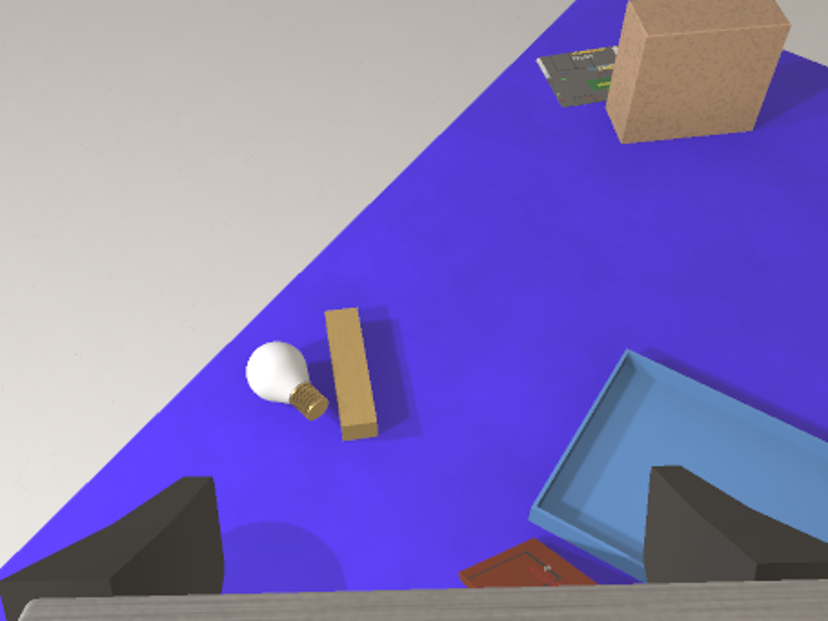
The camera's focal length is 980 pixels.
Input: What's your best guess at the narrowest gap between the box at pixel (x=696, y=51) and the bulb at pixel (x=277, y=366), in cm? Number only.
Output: 26.2
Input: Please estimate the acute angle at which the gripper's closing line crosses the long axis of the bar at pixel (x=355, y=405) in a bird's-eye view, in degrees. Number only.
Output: 81
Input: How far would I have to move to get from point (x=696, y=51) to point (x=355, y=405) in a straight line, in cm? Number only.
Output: 29.5
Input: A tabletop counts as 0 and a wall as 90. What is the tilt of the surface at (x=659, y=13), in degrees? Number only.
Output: 0
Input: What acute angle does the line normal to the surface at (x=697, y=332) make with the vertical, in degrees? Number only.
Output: 0
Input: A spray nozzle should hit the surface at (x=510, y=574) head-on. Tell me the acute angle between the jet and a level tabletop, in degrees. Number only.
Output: 49
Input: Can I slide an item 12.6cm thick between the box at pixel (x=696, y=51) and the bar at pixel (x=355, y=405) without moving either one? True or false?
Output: True
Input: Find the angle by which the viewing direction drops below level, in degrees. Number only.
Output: 51
